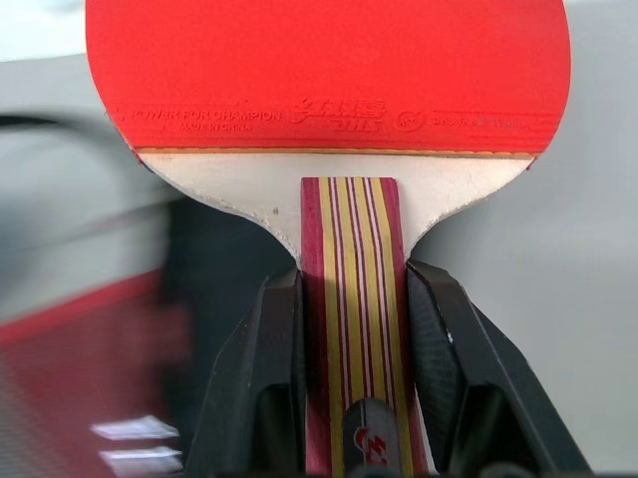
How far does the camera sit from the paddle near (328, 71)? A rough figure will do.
11cm
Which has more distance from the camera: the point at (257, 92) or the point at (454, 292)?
the point at (257, 92)
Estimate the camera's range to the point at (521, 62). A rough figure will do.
11cm
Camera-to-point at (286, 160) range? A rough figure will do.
10cm
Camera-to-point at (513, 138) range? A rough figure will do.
11cm
